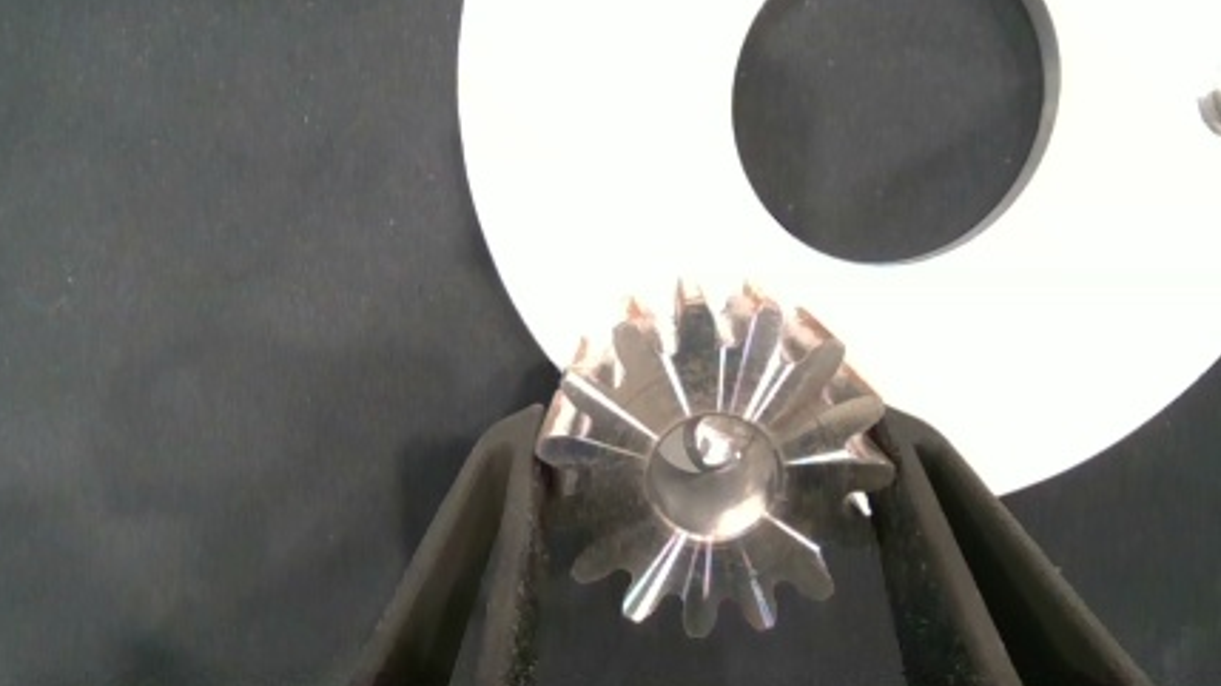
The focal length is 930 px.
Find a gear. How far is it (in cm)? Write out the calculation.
Position in the image: (704, 439)
Edge pixels: (626, 615), (790, 312)
Size in the image = √((790 − 626)² + (615 − 312)²) = 345 px
Physical size ≈ 4.1 cm
Depth = focal length × physical size / size in the image = 930 × 4.1 / 345 = 11.1 cm
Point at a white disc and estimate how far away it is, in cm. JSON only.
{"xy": [1034, 337], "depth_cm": 15.4}
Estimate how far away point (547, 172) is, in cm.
15.2
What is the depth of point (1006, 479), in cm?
16.1
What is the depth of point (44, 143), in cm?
16.4
